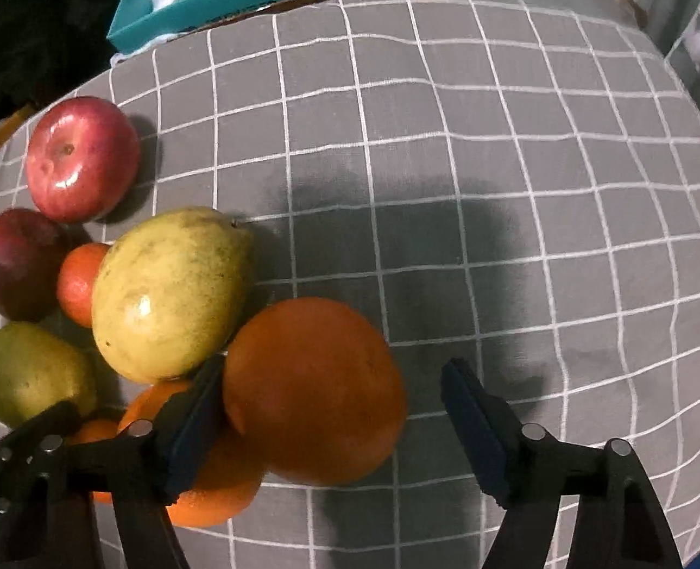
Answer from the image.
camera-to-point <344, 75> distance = 15 cm.
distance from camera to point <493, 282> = 14 cm.
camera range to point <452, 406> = 10 cm.
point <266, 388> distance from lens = 9 cm.
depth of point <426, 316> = 14 cm.
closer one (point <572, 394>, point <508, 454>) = Point <508, 454>.
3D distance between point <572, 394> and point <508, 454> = 9 cm.
